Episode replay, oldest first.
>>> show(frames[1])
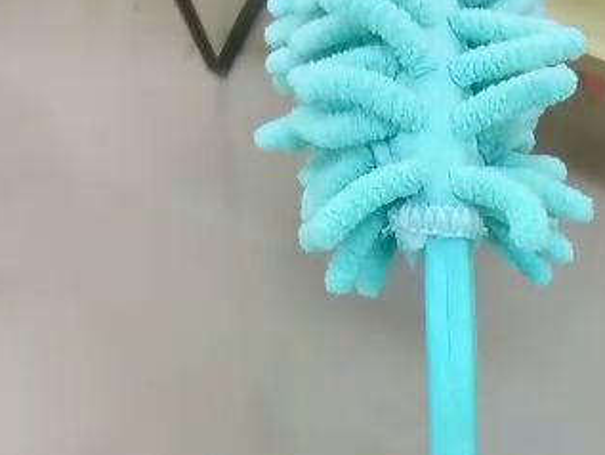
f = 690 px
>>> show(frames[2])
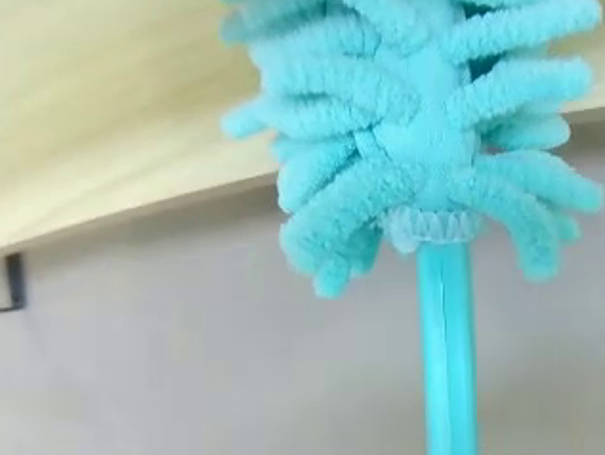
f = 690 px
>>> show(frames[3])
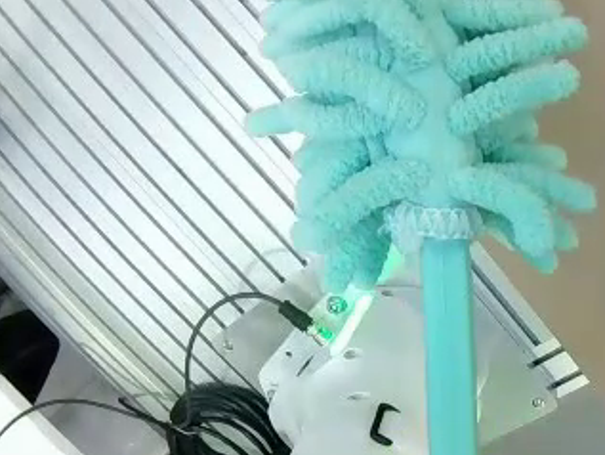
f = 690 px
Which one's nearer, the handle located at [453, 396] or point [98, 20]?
the handle located at [453, 396]
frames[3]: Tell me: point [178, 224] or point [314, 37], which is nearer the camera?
point [314, 37]
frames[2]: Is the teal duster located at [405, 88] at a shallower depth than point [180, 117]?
yes
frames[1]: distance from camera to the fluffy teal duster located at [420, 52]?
about 12.3 centimeters
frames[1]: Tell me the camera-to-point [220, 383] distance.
about 41.9 centimeters
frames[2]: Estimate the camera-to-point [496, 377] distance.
about 32.2 centimeters
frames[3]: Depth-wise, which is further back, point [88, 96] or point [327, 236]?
point [88, 96]
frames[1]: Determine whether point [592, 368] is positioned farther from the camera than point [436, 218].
yes
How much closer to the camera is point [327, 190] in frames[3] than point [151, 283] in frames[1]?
31.3 centimeters
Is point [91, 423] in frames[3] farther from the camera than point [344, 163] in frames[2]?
yes
